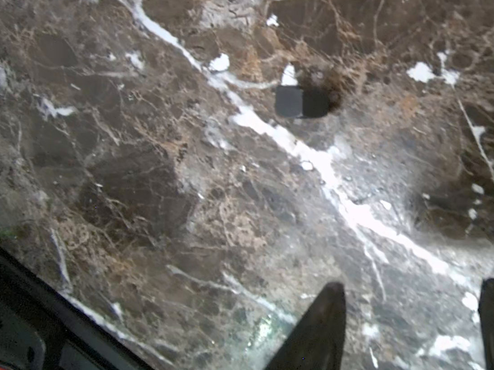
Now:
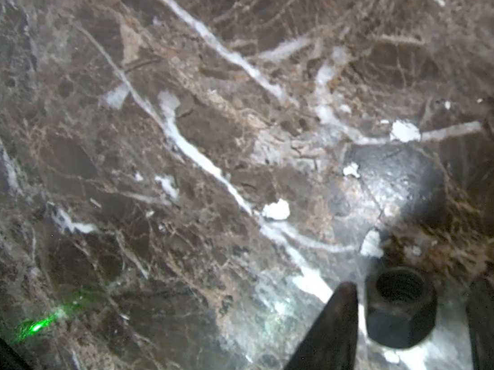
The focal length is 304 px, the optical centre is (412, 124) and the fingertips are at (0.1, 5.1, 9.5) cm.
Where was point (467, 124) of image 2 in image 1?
out of view
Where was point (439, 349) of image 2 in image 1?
[340, 150]
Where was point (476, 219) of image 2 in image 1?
[358, 42]
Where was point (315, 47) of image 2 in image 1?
out of view
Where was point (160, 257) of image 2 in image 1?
[129, 123]
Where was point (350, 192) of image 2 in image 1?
[272, 38]
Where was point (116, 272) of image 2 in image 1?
[92, 145]
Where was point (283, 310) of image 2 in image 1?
[227, 146]
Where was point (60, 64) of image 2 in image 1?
out of view
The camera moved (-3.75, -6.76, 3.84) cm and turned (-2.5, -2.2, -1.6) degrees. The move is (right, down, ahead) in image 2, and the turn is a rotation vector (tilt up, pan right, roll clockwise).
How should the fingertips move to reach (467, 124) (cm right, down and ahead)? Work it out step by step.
In image 1: out of view, so can't triangulate
Estimated depth ~ 9.1 cm
Right of the camera = (x - centre x) * depth / focal length = (467 - 412) * 9.1 / 304 = 1.6 cm
Down from the camera = (y - centre y) * depth / focal length = (124 - 124) * 9.1 / 304 = 0.0 cm
From the fingertips = (right, down, depth) - fingertips = (1.6, 0.0, 9.1) - (0.1, 5.1, 9.5) = (1.5, -5.1, -0.4) cm
Between the fingers? no
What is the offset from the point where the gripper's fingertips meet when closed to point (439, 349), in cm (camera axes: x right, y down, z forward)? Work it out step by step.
In image 1: (340, 150)
Lens distortion: small
Corrected for the turn = (340, 150) rotated by (2.5, 2.2, 1.6) degrees = (352, 135)
Shift in y = 135 - 349 = -214 px
Pixels from centre = 135 - 124 = 11 px
Depth = (focal length * move down - pixels from centre * move ahead) / shift = (304 * (-6.76) - 11 * 3.84) / (-214) = (-2055.04 - 42.24) / (-214) = -2097.28 / (-214) = 9.8 cm
Right of the camera ~ 0.9 cm
Down from the camera ~ 6.8 cm
From the fingertips = (right, down, depth) - fingertips = (0.9, 6.8, 9.8) - (0.1, 5.1, 9.5) = (0.8, 1.7, 0.3) cm
Between the fingers? maybe
